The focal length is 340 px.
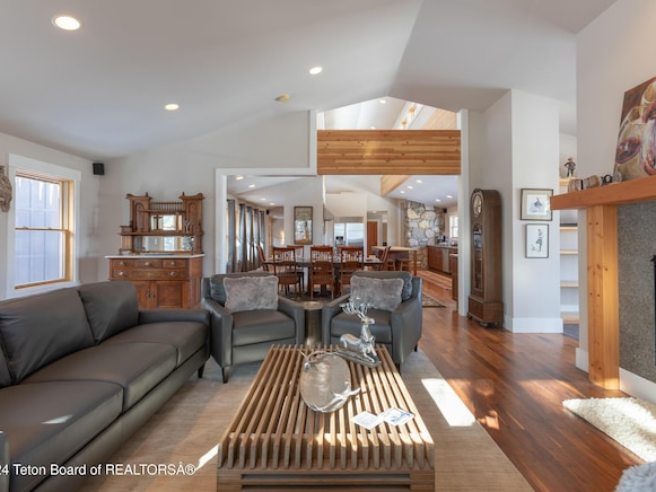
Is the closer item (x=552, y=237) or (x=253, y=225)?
(x=552, y=237)

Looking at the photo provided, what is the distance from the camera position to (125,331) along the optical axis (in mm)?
2665

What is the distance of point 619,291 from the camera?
108 inches

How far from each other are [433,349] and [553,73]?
3.44 meters

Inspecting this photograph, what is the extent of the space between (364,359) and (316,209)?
788 centimetres

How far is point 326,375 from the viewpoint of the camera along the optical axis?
64.2 inches

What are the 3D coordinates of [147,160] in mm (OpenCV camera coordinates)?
(-2896, -1369, 5454)

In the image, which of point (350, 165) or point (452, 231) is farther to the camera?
point (452, 231)

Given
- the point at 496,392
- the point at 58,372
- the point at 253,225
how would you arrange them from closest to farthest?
1. the point at 58,372
2. the point at 496,392
3. the point at 253,225

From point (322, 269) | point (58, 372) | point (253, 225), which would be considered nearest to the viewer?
point (58, 372)

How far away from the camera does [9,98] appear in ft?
10.4

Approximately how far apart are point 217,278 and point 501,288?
3652 millimetres

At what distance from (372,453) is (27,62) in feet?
12.4

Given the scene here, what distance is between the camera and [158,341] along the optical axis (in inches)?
93.4

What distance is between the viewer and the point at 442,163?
17.9 ft

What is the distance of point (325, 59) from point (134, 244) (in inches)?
159

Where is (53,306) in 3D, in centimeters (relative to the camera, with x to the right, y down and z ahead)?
(-171, 38, 212)

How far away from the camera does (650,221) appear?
97.2 inches

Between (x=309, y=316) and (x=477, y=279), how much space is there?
9.09 feet

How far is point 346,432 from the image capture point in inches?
55.0

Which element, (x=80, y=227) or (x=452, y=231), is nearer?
(x=80, y=227)

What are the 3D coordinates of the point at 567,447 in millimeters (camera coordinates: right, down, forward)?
(1388, 1168, 1967)

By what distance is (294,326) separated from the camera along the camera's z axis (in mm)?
3089
